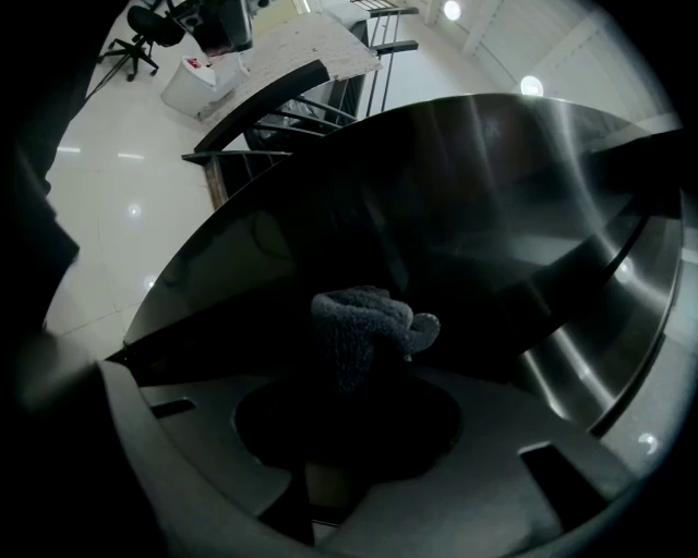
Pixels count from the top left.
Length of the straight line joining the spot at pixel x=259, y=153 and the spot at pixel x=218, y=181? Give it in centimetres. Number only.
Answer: 55.2
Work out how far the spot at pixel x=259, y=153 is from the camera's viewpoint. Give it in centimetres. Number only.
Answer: 130.9
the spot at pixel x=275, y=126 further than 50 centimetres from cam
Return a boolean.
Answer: true
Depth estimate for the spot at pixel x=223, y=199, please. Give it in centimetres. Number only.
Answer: 106.7
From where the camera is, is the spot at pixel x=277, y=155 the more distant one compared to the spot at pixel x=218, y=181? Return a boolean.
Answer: true
